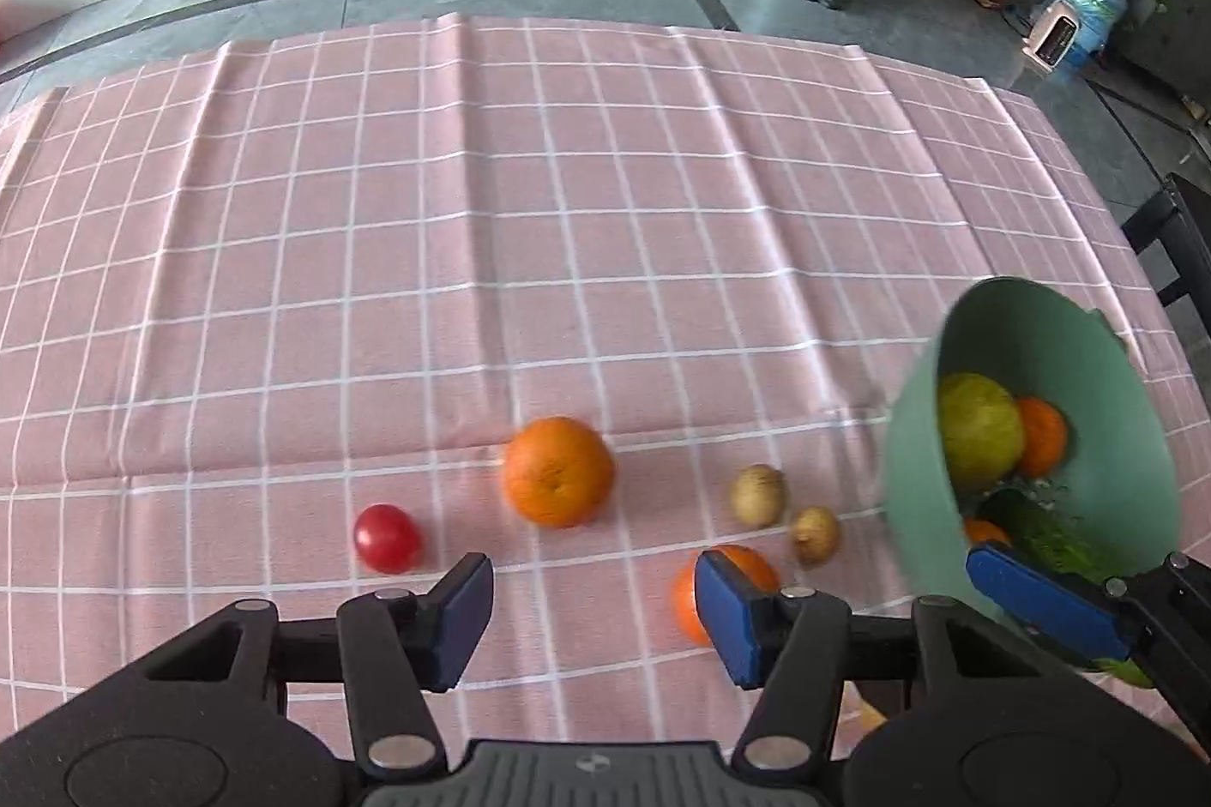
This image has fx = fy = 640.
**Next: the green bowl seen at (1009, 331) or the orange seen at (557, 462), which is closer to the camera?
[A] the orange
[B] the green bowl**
A

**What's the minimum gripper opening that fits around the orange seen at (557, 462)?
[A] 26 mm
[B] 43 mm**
B

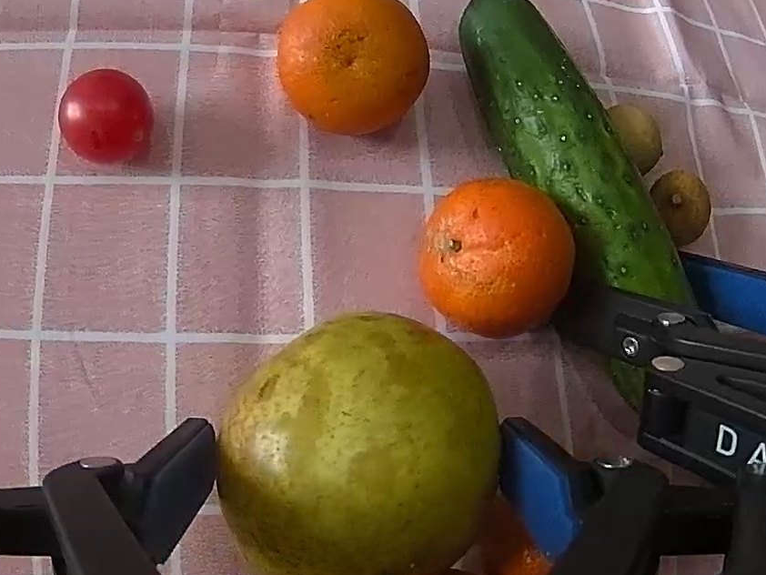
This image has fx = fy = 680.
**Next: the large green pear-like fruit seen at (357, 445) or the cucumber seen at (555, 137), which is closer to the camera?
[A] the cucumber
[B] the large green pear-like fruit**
B

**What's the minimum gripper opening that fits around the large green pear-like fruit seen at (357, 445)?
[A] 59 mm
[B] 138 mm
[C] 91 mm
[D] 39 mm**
A

